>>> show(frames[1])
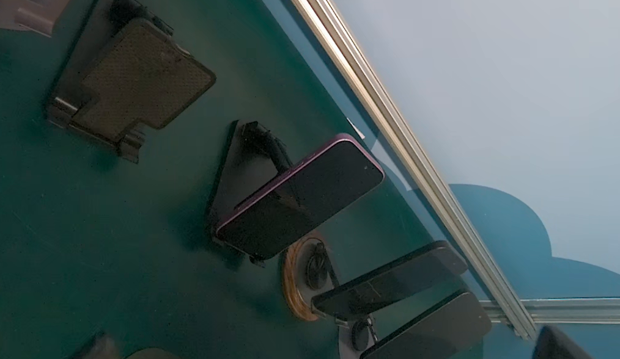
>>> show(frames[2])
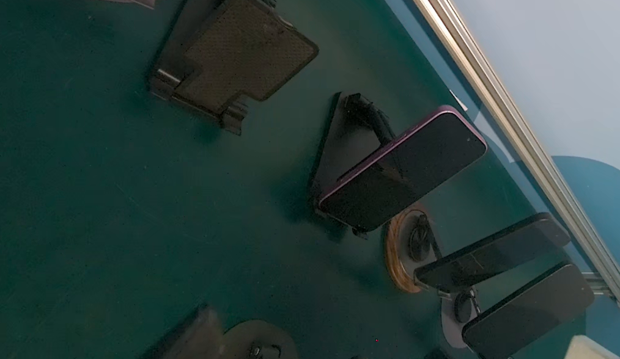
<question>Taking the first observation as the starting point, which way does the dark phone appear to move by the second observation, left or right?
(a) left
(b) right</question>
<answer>b</answer>
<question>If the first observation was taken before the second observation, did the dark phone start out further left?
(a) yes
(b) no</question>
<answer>a</answer>
